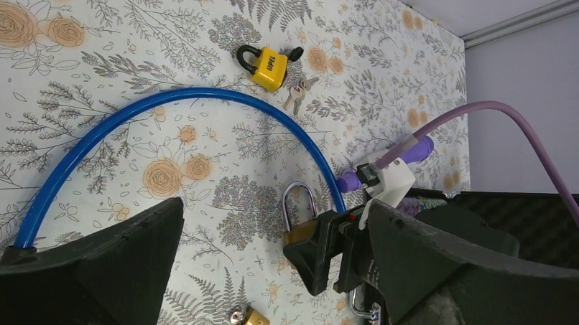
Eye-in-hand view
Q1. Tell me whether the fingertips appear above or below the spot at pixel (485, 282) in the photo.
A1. above

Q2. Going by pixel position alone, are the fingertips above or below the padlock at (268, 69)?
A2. below

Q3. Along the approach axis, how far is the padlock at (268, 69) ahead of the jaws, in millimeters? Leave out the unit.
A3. 252

